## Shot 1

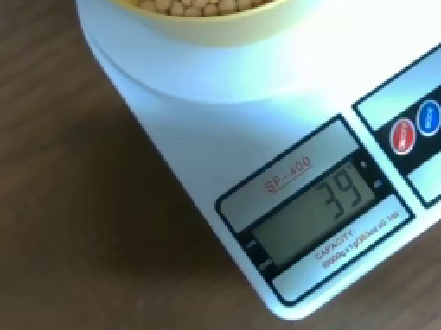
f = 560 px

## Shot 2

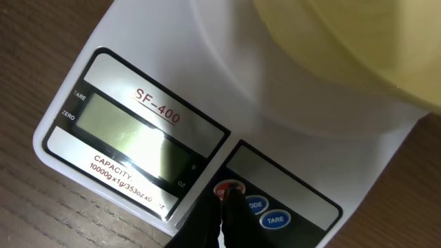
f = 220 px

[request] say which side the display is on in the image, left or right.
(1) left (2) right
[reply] 1
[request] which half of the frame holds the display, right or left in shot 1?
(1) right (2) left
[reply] 1
